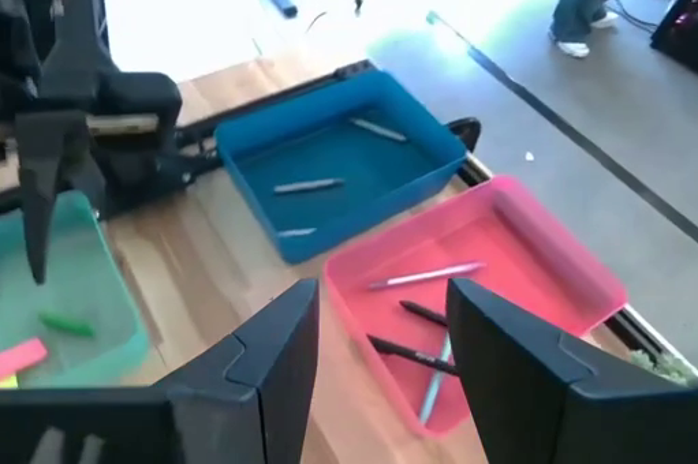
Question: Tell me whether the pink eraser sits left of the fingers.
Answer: Yes

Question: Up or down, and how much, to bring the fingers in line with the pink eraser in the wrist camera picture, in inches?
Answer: Roughly 8.2 in down.

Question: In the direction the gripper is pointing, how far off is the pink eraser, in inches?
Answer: Roughly 9.2 in.

